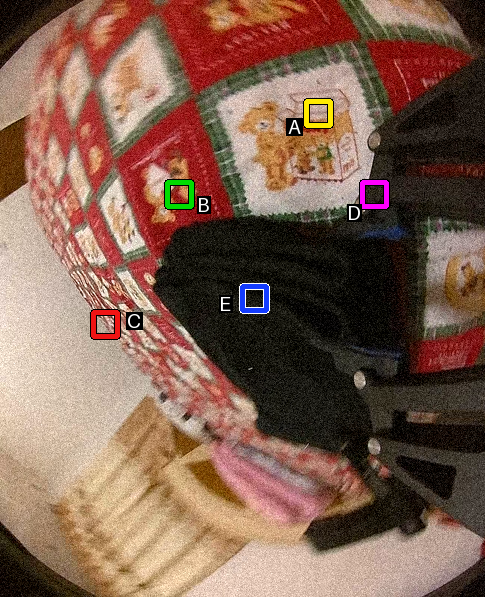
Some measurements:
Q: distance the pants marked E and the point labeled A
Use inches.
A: My estimate is 3.8 inches.
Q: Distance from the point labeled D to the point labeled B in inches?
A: That's roughly 4.9 inches.
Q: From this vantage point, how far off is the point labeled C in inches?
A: It's about 42.3 inches away.
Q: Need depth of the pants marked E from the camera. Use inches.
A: It's 4.5 inches away.
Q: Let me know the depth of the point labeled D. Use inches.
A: 2.6 inches from the camera.
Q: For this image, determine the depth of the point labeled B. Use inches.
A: It's roughly 5.5 inches from the lens.
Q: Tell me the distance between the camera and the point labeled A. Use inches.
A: 3.1 inches from the camera.
